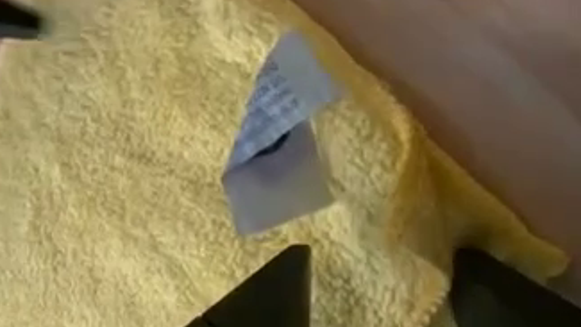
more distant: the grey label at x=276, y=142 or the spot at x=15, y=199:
The spot at x=15, y=199.
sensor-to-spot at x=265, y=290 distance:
0.083 m.
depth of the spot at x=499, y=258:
0.096 m.
